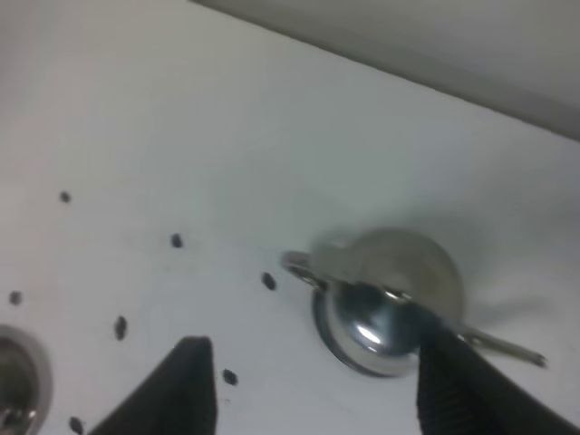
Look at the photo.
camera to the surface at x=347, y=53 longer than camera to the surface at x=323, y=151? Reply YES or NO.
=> YES
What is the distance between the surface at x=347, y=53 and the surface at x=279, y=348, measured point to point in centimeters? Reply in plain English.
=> The distance is about 29.0 centimeters.
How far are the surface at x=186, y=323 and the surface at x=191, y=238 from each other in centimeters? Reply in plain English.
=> About 6.2 centimeters.
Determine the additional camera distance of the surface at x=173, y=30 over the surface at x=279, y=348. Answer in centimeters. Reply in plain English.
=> The gap is 7.7 centimeters.
